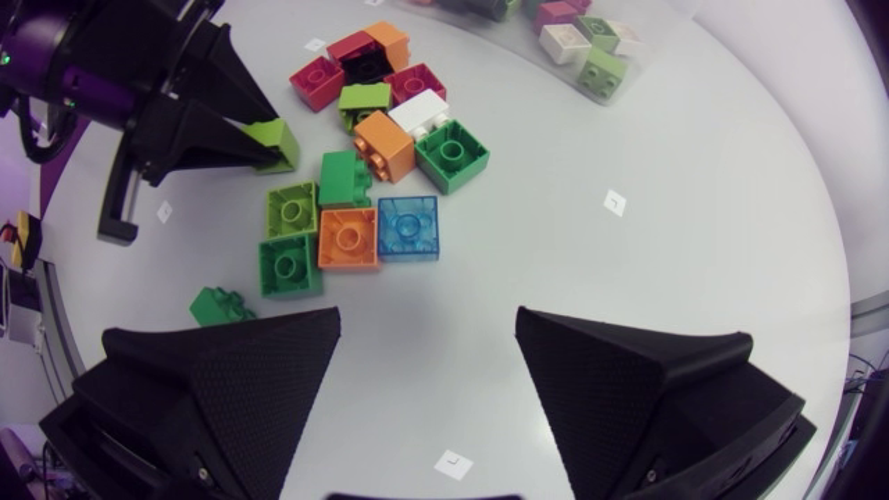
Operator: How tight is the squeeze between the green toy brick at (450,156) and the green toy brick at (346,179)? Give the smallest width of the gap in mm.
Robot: 28
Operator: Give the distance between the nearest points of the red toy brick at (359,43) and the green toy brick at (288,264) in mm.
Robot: 125
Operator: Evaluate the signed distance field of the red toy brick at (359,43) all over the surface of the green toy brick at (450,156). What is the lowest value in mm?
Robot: 84
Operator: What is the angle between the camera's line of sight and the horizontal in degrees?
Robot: 76
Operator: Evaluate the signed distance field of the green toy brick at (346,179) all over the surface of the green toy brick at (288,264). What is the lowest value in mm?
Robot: 16
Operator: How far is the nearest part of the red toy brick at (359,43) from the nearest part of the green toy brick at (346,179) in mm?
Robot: 79
